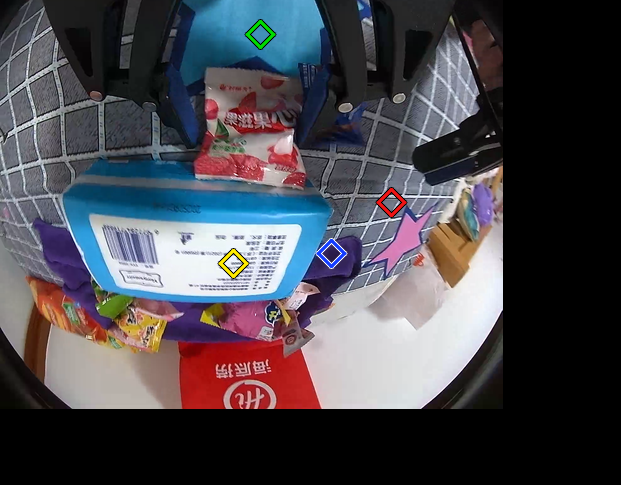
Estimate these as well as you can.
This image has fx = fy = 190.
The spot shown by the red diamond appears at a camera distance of 0.18 m.
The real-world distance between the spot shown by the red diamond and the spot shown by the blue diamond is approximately 0.10 m.
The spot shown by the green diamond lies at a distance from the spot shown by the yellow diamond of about 0.14 m.
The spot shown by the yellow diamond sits 0.10 m from the camera.
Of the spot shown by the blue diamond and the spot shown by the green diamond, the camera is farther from the spot shown by the blue diamond.
